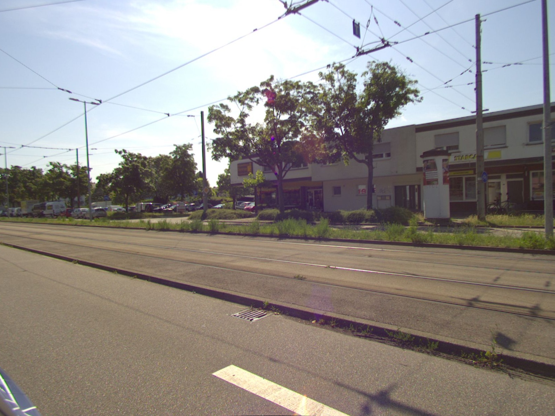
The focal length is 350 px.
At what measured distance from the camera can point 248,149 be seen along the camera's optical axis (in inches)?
1089

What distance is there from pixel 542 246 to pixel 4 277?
42.3 feet

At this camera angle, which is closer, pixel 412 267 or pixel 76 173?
pixel 412 267

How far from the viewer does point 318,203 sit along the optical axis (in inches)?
1422

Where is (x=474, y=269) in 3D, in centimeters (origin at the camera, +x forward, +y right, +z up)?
(699, 397, -120)

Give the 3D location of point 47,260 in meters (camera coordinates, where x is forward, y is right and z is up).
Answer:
(10.85, -7.23, -1.61)

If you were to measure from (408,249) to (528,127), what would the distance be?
19.1m

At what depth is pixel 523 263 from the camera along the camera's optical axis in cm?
738

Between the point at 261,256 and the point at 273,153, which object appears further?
the point at 273,153

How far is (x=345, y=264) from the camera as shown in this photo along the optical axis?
318 inches

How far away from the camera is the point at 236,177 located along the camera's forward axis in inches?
1618

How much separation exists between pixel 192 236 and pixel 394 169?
734 inches

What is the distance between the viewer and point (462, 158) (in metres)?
25.2

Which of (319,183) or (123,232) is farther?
(319,183)

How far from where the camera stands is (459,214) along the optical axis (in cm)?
2508

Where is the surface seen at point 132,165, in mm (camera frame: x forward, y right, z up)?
(42621, -17860, 5154)

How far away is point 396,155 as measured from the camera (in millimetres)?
28264

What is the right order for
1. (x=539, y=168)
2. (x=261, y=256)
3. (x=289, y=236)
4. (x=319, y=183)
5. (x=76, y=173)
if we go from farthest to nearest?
(x=76, y=173)
(x=319, y=183)
(x=539, y=168)
(x=289, y=236)
(x=261, y=256)

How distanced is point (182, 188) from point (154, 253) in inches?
1517

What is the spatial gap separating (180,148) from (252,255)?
42.1 meters

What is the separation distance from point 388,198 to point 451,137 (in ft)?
23.8

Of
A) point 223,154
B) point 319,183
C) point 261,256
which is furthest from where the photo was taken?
point 319,183

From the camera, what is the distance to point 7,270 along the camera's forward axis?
910cm
